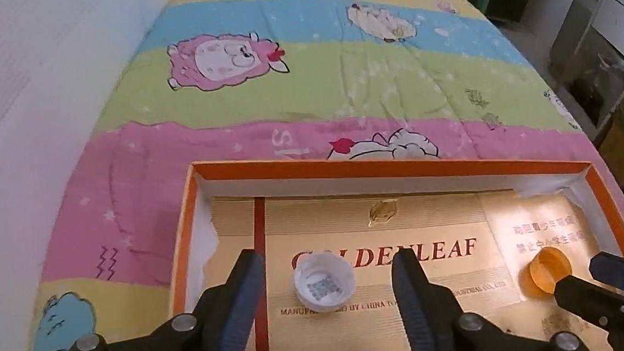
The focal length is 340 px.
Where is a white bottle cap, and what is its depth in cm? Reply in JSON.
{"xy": [325, 281], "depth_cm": 16.3}
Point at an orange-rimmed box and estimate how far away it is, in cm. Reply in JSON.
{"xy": [388, 169], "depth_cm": 19.7}
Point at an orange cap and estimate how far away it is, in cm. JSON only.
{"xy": [548, 272], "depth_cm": 17.8}
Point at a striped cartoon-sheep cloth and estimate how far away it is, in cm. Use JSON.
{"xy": [334, 61], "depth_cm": 31.6}
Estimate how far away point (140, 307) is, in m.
0.15
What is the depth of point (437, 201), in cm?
21.5
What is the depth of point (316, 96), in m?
0.28
